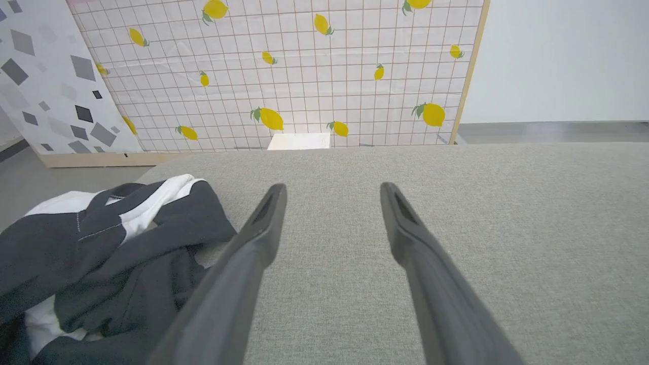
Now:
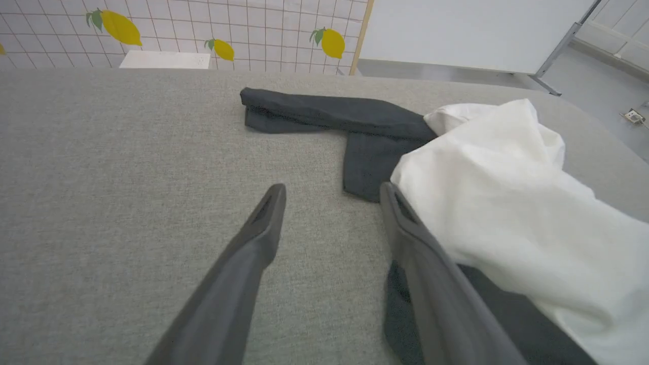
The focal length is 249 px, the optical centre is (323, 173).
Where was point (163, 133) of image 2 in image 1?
[340, 192]
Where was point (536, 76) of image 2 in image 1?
out of view
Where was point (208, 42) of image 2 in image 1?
[329, 124]
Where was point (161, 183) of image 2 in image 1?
[348, 224]
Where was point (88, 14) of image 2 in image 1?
[252, 111]
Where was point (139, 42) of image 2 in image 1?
[281, 128]
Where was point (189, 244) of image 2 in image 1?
[375, 264]
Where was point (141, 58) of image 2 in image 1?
[282, 138]
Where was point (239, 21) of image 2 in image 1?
[354, 106]
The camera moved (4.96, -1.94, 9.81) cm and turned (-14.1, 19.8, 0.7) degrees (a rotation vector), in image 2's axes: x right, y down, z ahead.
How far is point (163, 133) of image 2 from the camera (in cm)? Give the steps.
In image 1: (340, 192)
Lens distortion: small
Corrected for the turn = (340, 192) rotated by (14.1, -19.8, -0.7) degrees = (251, 130)
Shift in x = 251 - 163 = 88 px
Pixels from centre = 251 - 323 = -72 px
Depth = (focal length · move right - pixels from centre · move ahead) / shift = (249 · 4.96 - (-72) · 9.81) / 88 = (1235.04 - (-706.32)) / 88 = 1941.36 / 88 = 22.1 cm
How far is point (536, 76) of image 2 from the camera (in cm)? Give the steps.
In image 1: out of view, so can't triangulate
Depth by eye ≈ 131.1 cm
